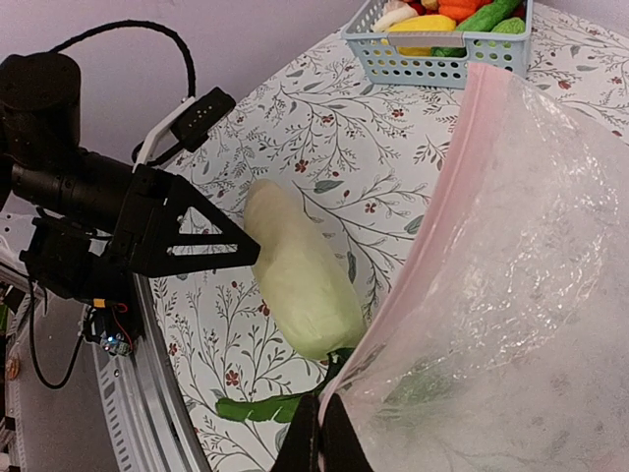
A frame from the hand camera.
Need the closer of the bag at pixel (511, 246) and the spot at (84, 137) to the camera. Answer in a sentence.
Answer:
Of the bag at pixel (511, 246) and the spot at (84, 137), the one in front from the camera's view is the bag at pixel (511, 246).
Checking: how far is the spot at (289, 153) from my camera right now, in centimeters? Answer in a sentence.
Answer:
The spot at (289, 153) has a depth from the camera of 39.9 cm.
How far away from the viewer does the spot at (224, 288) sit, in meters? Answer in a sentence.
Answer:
The spot at (224, 288) sits 0.341 m from the camera.
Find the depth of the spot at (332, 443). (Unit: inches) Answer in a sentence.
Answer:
The spot at (332, 443) appears at a camera distance of 2.6 in.
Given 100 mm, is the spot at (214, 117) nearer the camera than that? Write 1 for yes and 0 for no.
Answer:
0
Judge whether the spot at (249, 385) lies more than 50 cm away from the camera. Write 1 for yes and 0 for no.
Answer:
0
